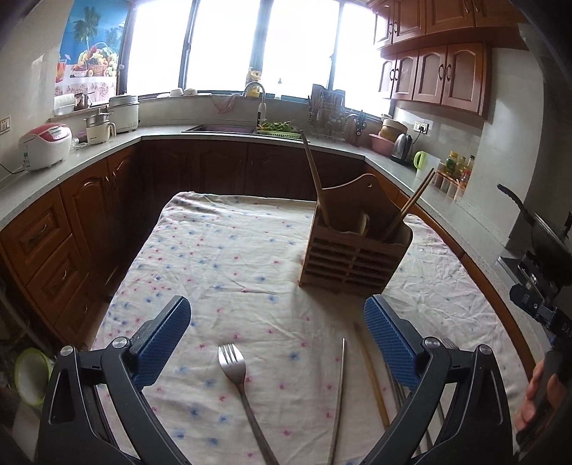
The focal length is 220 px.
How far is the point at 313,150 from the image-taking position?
48.40 inches

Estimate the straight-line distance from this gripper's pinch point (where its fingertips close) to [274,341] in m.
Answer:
0.167

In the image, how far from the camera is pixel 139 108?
1475 millimetres

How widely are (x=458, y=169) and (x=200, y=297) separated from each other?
144.0 centimetres

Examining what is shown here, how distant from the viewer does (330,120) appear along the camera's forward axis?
1439 mm

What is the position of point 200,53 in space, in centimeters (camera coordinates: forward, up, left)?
(139.8, 163.7, 67.4)

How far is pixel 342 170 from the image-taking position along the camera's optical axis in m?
1.289

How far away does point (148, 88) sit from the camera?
1513 mm

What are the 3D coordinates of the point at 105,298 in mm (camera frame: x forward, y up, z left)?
(937, -358, 953)

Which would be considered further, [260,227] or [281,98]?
[281,98]

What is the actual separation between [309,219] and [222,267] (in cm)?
26.2

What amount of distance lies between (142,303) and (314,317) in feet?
0.833

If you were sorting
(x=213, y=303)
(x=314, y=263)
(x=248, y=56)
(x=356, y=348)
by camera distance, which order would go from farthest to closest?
(x=248, y=56) → (x=314, y=263) → (x=213, y=303) → (x=356, y=348)

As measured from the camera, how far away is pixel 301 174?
1.317 m

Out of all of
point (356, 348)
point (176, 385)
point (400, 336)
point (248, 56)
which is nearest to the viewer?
point (400, 336)

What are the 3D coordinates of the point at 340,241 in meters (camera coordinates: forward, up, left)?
(0.296, -0.009, -0.090)

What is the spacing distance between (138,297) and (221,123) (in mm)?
1661

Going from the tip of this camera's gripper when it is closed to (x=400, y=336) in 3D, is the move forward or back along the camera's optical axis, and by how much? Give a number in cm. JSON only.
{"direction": "back", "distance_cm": 6.0}

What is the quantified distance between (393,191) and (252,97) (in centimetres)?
125.7

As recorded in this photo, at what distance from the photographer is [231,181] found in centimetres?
133.8

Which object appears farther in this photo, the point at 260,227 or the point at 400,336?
the point at 260,227

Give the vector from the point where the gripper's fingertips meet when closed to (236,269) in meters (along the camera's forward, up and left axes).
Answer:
(0.234, -0.024, 0.064)

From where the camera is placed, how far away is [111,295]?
100.5cm

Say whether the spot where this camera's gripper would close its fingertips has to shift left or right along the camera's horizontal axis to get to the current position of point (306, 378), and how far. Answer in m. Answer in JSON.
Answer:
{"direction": "right", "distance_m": 0.037}

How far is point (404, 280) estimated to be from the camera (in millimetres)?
390

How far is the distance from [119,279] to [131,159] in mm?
740

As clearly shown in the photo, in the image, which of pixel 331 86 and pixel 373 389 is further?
pixel 331 86
